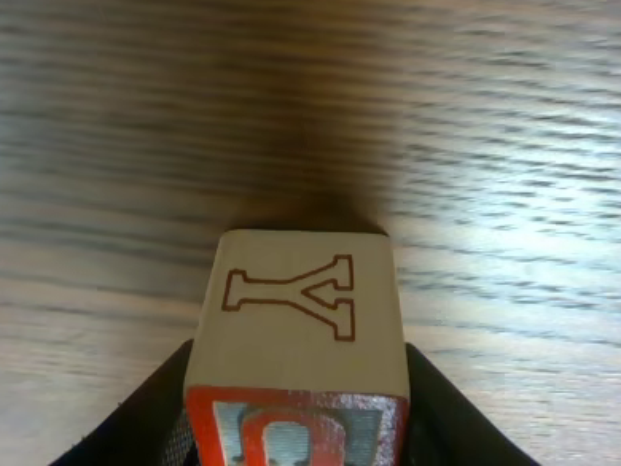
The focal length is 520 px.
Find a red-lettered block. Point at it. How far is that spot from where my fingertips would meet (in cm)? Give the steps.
Where the fingertips would meet: pixel (295, 367), depth ≈ 9.5 cm
Red-lettered block: pixel (295, 384), depth ≈ 6.8 cm
Ahead = object depth - fingertip depth = 6.8 - 9.5 = -2.7 cm
Right of the fingertips ≈ 0.0 cm
Down from the fingertips ≈ -0.8 cm
Total distance = √(ahead² + right² + down²) = √((-2.7)² + 0.0² + (-0.8)²) = 2.8 cm
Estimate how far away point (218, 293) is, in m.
0.079
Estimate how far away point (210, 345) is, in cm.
7.2
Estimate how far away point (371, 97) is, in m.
0.074
